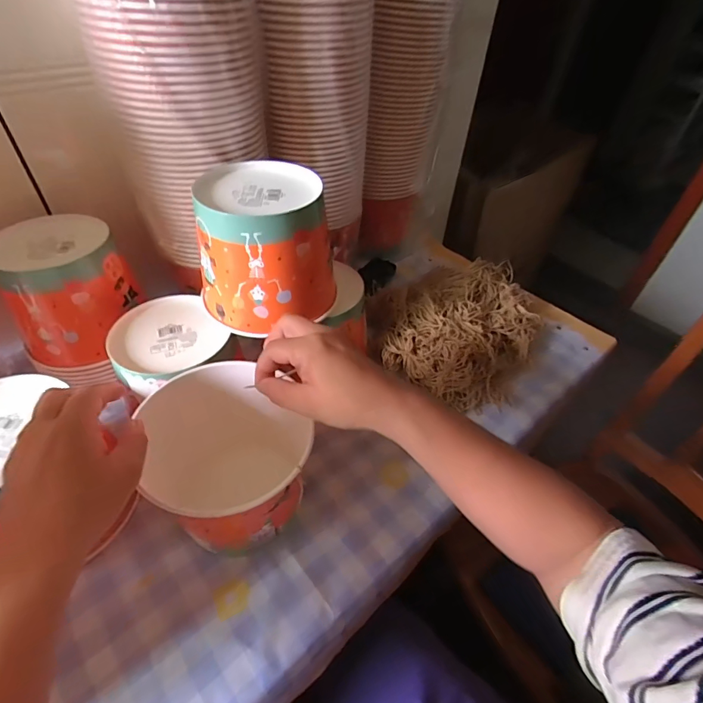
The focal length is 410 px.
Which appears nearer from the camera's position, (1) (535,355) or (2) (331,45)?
(2) (331,45)

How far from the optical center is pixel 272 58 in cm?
47.5

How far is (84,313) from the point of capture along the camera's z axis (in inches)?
19.26

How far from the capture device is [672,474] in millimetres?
789

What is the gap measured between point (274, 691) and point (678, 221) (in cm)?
189.5

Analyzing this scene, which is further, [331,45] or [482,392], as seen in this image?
[482,392]

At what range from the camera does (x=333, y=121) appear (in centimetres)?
53.5

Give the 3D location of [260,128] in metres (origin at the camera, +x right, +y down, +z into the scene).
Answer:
(-0.111, -0.271, 0.501)

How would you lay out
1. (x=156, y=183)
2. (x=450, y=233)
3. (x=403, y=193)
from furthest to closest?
(x=450, y=233), (x=403, y=193), (x=156, y=183)

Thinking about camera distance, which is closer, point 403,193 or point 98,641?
point 98,641

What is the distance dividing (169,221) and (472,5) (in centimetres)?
86.2

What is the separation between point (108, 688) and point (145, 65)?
558mm

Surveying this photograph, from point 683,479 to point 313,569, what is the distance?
752 millimetres

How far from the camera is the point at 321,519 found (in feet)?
1.49

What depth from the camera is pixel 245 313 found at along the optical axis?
1.461ft

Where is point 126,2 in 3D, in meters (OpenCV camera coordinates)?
(-0.196, -0.303, 0.358)

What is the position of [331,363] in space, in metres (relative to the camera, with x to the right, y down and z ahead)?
(-0.015, 0.009, 0.313)

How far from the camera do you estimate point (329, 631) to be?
389mm

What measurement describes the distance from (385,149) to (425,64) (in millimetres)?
134

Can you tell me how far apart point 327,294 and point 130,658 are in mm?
397

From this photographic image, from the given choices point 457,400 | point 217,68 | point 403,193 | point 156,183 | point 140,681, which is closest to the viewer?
point 140,681

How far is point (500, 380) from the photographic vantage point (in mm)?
594

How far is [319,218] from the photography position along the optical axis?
433mm
